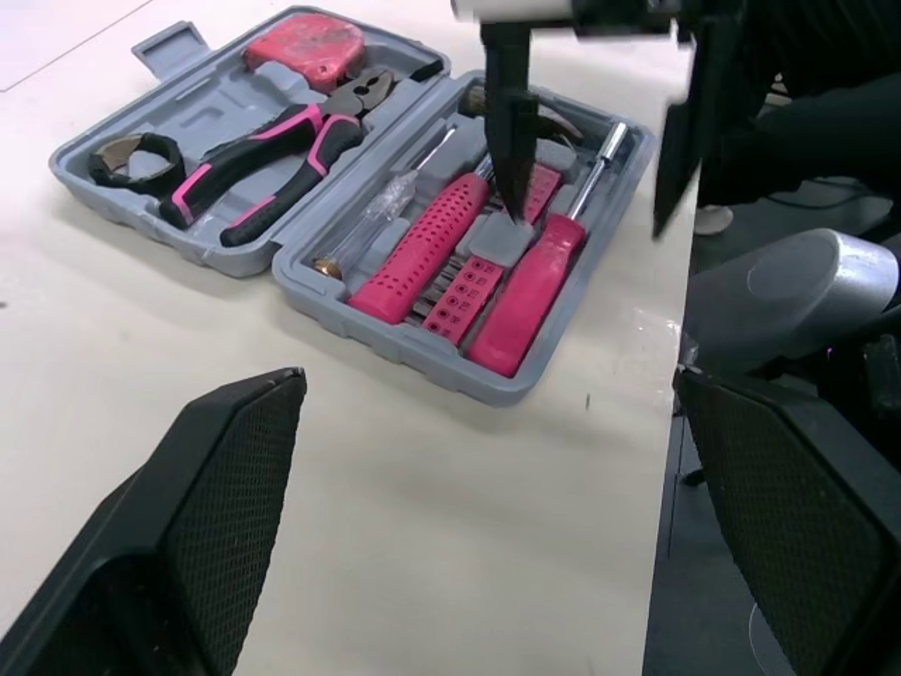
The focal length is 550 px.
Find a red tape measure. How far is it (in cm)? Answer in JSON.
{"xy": [311, 38], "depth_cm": 33.1}
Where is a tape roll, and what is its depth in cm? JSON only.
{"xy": [134, 157], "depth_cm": 27.0}
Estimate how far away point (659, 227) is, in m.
0.213
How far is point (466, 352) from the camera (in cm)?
21.9
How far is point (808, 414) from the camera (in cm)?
7.1
